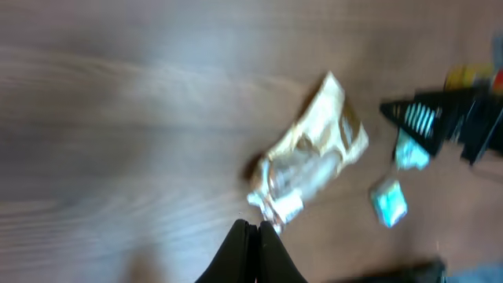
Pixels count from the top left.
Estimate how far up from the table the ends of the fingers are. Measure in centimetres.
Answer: 25.2 cm
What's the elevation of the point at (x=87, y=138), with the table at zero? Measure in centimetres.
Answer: 0.0 cm
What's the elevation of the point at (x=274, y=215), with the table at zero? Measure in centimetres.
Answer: 2.4 cm
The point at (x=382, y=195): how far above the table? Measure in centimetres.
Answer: 1.9 cm
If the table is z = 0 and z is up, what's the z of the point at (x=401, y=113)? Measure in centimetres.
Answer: 12.8 cm
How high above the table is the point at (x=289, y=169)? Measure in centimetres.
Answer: 3.5 cm
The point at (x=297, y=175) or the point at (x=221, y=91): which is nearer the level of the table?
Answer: the point at (x=221, y=91)
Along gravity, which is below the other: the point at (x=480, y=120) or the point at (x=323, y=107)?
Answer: the point at (x=323, y=107)
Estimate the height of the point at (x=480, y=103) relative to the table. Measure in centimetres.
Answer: 18.6 cm
